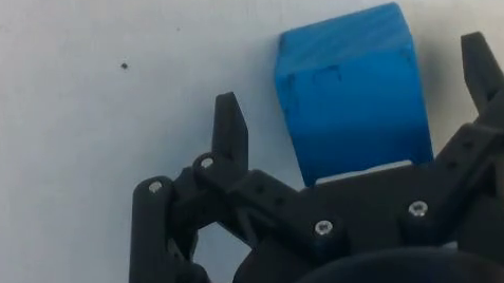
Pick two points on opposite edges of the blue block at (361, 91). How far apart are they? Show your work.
Real size: about 4.9 cm
Opposite edges: (282, 108), (420, 80)
Size in pixels = sqrt((420 - 282)^2 + (108 - 80)^2) = 141 px
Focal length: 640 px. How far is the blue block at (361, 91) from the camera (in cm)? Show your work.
Distance from the camera = focal length * real size / size in pixels = 640 * 4.9 / 141 = 22.2 cm
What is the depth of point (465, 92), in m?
0.275
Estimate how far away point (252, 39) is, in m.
0.271
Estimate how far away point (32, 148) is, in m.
0.306
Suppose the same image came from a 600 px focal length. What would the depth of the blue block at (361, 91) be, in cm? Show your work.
Distance from the camera = focal length * real size / size in pixels = 600 * 4.9 / 141 = 20.9 cm
